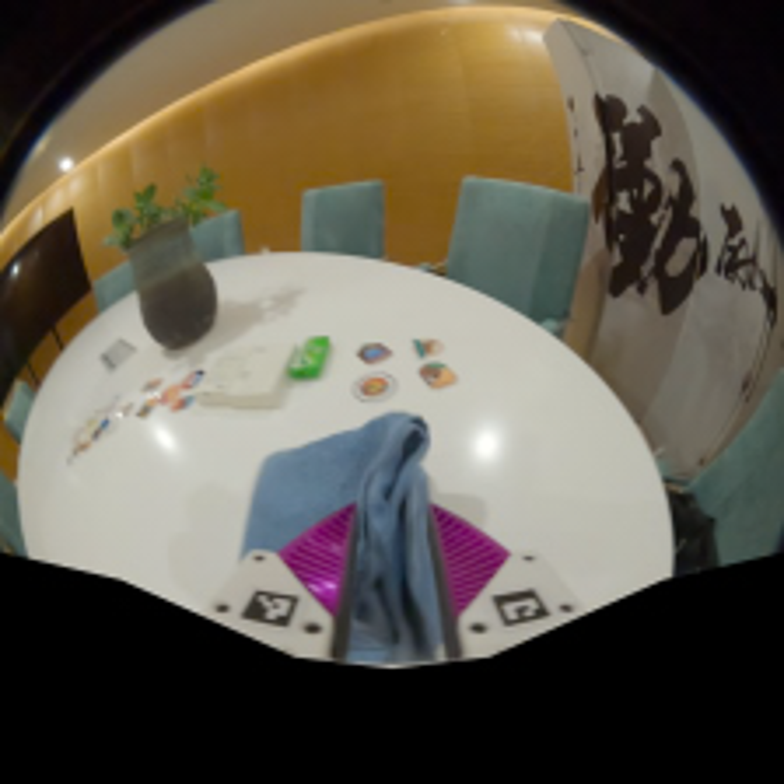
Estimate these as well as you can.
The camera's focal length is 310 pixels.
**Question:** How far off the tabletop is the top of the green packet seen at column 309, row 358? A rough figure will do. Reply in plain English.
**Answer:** Its top is 22 mm up.

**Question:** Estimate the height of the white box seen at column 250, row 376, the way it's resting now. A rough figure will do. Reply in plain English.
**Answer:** I'd say 28 mm.

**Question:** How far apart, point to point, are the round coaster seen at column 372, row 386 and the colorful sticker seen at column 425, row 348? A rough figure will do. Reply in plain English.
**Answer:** Somewhere around 113 mm.

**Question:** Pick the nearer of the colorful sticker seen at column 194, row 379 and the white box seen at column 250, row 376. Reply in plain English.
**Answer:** Should be the white box.

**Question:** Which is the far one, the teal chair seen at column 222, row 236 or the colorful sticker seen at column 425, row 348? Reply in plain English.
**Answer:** the teal chair

